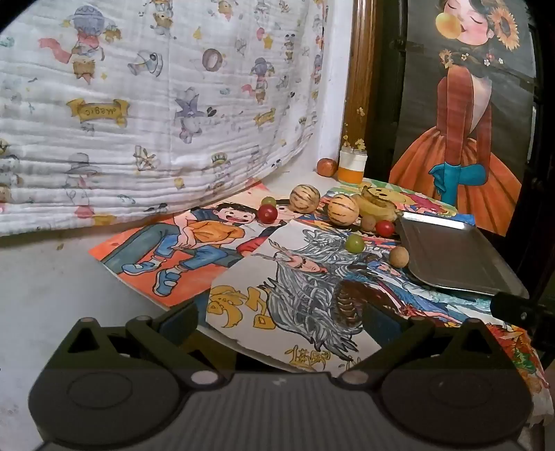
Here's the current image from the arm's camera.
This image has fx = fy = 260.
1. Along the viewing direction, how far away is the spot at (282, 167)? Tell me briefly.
About 63.7 cm from the camera.
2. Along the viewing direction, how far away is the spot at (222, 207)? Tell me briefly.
About 41.6 cm from the camera.
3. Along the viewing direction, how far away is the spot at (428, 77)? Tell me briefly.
About 72.7 cm from the camera.
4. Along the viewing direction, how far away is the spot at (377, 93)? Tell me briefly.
About 83.6 cm from the camera.
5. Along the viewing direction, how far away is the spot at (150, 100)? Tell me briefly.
About 23.2 cm from the camera.
